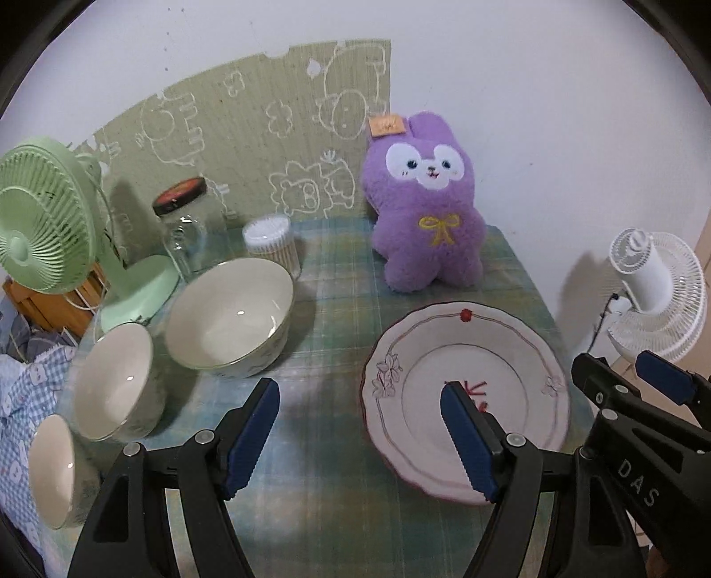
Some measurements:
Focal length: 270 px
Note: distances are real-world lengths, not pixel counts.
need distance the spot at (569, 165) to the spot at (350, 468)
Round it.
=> About 53 cm apart.
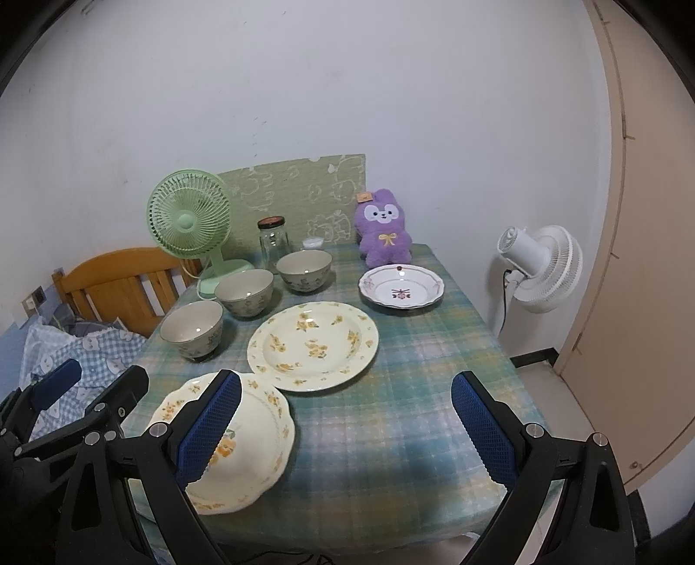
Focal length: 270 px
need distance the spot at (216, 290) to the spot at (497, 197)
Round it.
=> About 84 cm apart.
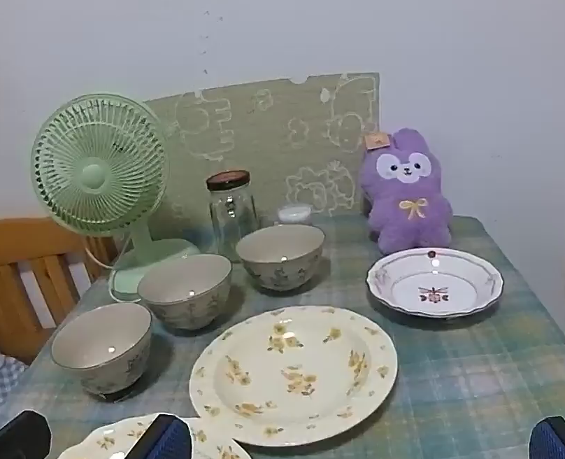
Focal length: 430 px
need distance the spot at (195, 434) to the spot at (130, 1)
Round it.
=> About 73 cm apart.
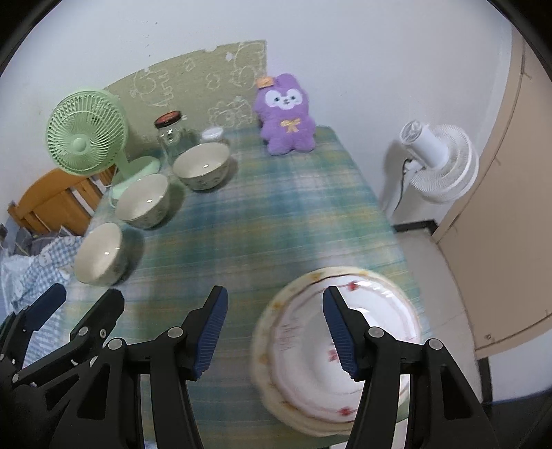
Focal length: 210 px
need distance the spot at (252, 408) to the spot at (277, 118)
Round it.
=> About 55 cm apart.
